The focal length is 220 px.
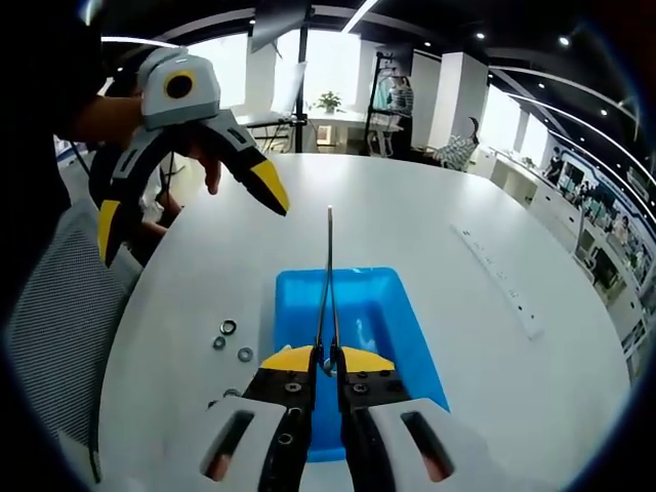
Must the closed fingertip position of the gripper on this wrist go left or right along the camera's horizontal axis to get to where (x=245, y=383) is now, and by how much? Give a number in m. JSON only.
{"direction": "left", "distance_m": 0.082}

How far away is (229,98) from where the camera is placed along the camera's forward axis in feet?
9.722

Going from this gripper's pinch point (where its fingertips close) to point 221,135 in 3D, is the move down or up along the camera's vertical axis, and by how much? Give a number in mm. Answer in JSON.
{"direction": "up", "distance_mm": 164}

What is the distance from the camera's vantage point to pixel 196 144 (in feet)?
0.575

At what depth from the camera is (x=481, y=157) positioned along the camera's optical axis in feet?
7.826

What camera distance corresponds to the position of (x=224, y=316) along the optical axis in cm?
21.6

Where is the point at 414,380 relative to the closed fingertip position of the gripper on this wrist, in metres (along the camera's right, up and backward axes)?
(0.070, -0.051, -0.027)

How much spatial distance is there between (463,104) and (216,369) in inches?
180.54

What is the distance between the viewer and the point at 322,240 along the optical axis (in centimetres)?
33.6

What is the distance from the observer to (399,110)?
5.569 ft

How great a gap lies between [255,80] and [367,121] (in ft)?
8.859

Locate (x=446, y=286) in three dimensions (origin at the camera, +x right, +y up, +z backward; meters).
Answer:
(0.169, -0.052, -0.278)

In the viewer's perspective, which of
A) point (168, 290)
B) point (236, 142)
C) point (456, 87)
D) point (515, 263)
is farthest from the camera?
point (456, 87)

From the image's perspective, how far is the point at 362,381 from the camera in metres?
0.073

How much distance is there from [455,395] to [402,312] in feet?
0.374

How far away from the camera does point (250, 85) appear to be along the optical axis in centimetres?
281.9

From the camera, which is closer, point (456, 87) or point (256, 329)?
point (256, 329)

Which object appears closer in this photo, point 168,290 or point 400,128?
point 168,290

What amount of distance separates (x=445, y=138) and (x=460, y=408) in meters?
4.321

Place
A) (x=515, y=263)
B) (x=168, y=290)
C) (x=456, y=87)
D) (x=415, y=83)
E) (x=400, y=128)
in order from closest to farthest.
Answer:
1. (x=168, y=290)
2. (x=515, y=263)
3. (x=400, y=128)
4. (x=456, y=87)
5. (x=415, y=83)

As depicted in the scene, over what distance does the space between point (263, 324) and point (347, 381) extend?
0.538ft

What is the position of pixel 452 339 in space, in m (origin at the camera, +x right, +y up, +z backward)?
(0.146, -0.106, -0.211)

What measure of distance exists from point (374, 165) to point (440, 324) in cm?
57.2

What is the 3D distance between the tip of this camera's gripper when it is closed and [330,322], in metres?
0.100

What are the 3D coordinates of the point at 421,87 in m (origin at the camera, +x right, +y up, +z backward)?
(1.746, 3.085, -2.963)

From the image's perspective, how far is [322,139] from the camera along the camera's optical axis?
3.352 metres

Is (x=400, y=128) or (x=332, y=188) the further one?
(x=400, y=128)
